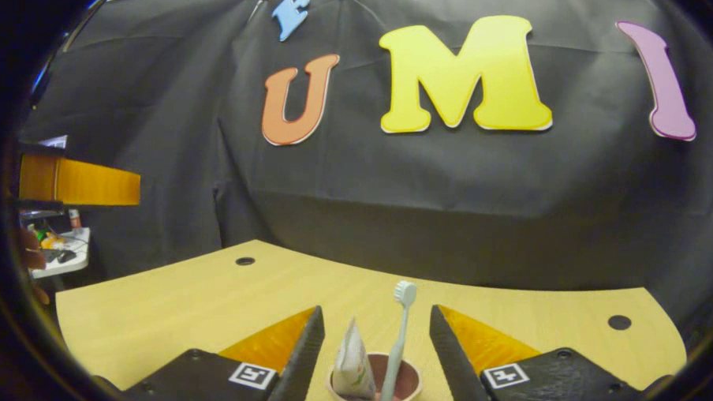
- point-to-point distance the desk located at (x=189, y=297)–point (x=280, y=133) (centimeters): 52.7
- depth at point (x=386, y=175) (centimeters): 52.0
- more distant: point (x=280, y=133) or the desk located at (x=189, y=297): point (x=280, y=133)
